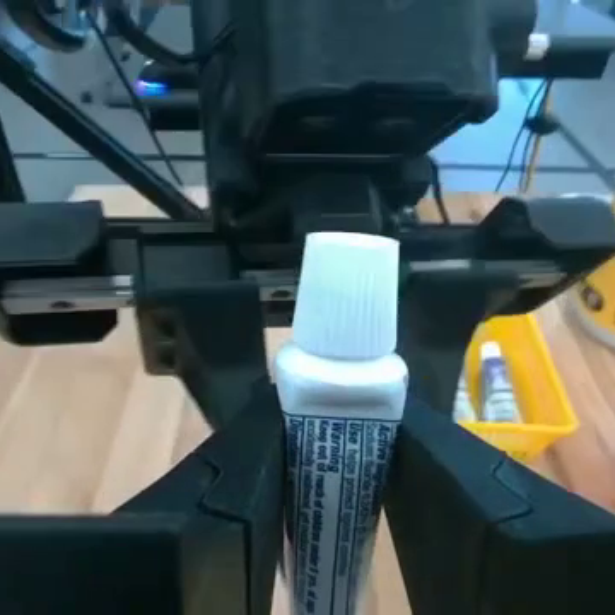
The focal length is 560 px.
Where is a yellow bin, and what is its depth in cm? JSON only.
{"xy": [520, 438], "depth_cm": 36.8}
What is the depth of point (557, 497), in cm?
6.3
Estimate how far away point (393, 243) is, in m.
0.091
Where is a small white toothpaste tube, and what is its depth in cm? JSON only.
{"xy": [340, 369], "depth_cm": 8.7}
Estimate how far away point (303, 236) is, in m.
0.151
